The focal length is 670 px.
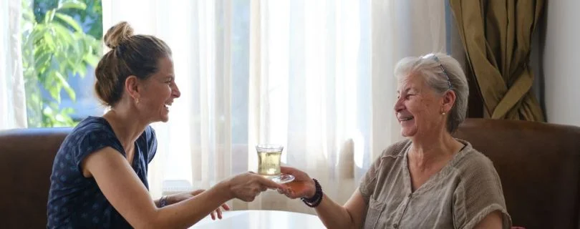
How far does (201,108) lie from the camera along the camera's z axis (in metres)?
2.96

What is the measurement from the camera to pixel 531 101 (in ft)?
9.61

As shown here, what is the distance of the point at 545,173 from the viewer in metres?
2.37

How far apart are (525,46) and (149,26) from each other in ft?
5.38

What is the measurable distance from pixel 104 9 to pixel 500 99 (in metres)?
1.79

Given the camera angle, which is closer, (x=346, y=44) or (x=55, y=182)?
(x=55, y=182)

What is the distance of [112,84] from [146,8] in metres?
1.01

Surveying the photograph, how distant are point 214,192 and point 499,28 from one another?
5.53ft

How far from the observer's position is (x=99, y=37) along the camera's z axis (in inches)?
124

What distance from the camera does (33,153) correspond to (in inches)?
96.6

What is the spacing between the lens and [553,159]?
2361 mm

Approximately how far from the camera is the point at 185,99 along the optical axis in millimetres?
2986

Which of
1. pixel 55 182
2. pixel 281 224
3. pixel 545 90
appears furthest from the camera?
pixel 545 90

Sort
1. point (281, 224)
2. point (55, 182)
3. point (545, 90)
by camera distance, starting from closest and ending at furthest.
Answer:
point (55, 182), point (281, 224), point (545, 90)

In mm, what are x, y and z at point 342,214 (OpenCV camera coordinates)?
(172, 326, 2186)

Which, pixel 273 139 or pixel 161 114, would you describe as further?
pixel 273 139

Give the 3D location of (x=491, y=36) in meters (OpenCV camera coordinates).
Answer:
(0.89, -0.34, 2.97)

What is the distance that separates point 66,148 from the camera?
6.22 feet

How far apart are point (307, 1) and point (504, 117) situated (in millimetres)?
1001

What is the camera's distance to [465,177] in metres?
1.92

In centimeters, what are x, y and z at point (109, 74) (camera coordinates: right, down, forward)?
(-54, -12, 199)

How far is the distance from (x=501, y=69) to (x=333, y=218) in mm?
1249
